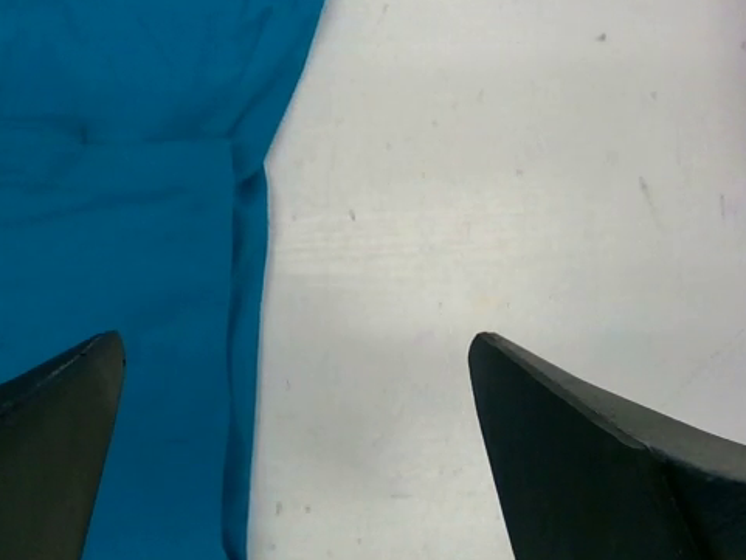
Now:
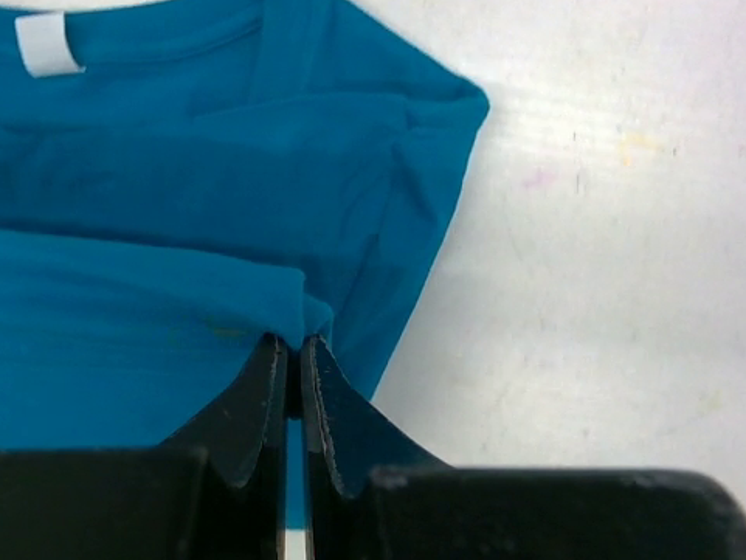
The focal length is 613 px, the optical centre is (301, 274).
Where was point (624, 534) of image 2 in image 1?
on the gripper
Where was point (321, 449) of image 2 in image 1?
on the gripper
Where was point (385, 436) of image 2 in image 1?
on the gripper
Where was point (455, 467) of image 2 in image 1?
on the gripper
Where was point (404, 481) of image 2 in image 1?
on the gripper
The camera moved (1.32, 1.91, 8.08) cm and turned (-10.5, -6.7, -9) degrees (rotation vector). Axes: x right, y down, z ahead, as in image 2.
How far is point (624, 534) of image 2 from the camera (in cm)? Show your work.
Same point in image 1: it moves with the camera, so can't triangulate
Depth by eye ≈ 3.1 cm
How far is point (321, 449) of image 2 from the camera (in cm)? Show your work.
Same point in image 1: it moves with the camera, so can't triangulate
Depth by eye ≈ 7.9 cm
